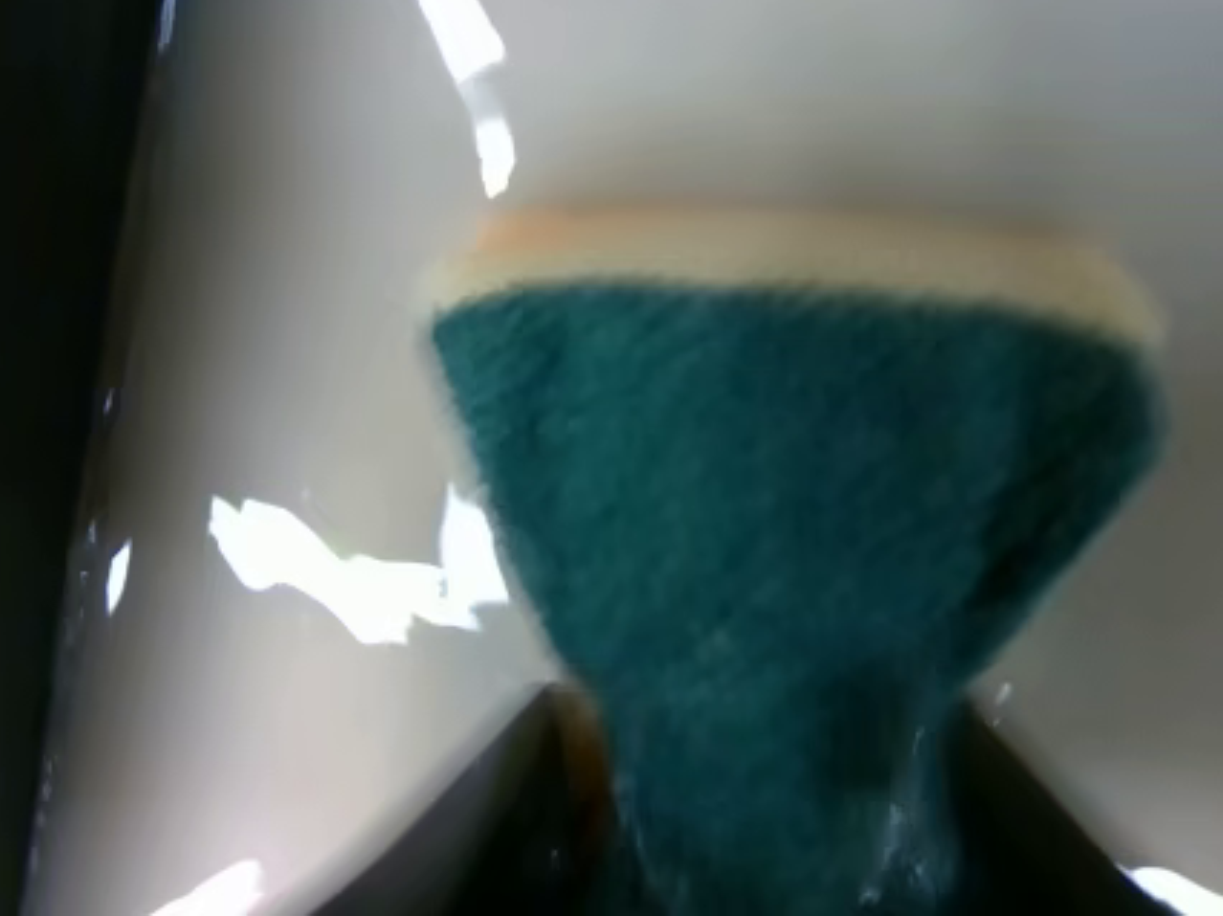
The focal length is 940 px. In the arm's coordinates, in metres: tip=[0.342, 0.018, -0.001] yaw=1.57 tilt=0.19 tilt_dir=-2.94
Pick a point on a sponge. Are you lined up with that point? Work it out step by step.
Sponge: at (805, 412)
Going straight down, the gripper lands at: (744, 730)
Offset right in the image ≈ 0.005 m
Offset up in the image ≈ 0.036 m
Image right, in the arm's axes = (cos(yaw), sin(yaw)) = (cos(1.57), sin(1.57)) = (0.001, 1.000)
Image up, in the arm's axes = (-sin(yaw), cos(yaw)) = (-1.000, 0.001)
Move = offset right × image right + offset up × image up = 0.005 × (0.001, 1.000) + 0.036 × (-1.000, 0.001) = (-0.036, 0.005) m
New position = tip + move = (0.342, 0.018) + (-0.036, 0.005) = (0.306, 0.023) m
Distance to move = √((-0.036)² + 0.005²) = 0.036 m
Lined up (within 0.02 m)? 0.036 ≥ 0.02, so no
